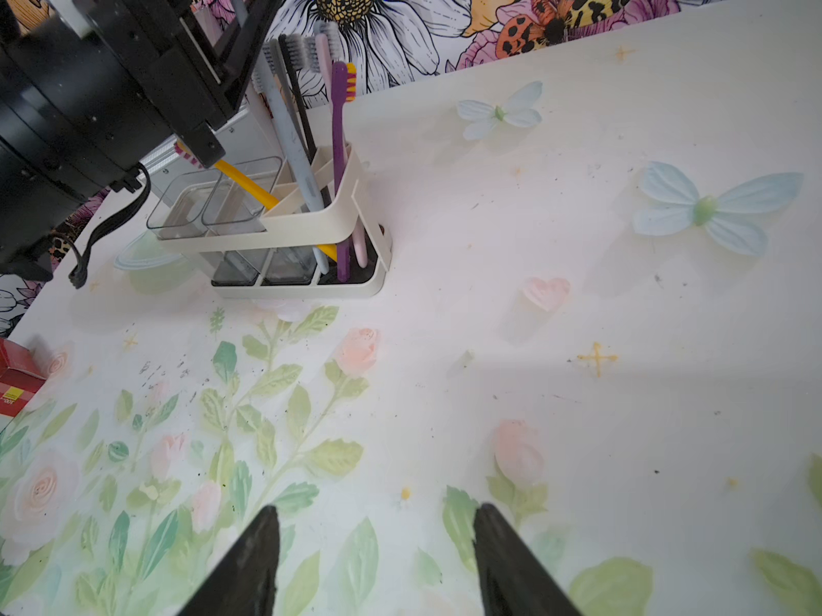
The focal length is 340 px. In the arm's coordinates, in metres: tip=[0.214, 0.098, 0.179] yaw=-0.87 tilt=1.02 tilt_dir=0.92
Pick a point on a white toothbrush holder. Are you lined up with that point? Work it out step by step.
White toothbrush holder: pixel (307, 224)
Spot straight below the gripper: (461, 530)
Error right in the image ≈ -0.091 m
Error up in the image ≈ 0.206 m
Image right, in the arm's axes = (cos(yaw), sin(yaw)) = (cos(-0.87), sin(-0.87)) = (0.645, -0.764)
Image up, in the arm's axes = (-sin(yaw), cos(yaw)) = (0.764, 0.645)
Move = error right × image right + error up × image up = -0.091 × (0.645, -0.764) + 0.206 × (0.764, 0.645) = (0.099, 0.202) m
Target = tip + move = (0.214, 0.098) + (0.099, 0.202) = (0.313, 0.300) m
Length of the move = √(0.099² + 0.202²) = 0.225 m
Lined up (within 0.02 m)? 0.225 ≥ 0.02, so no
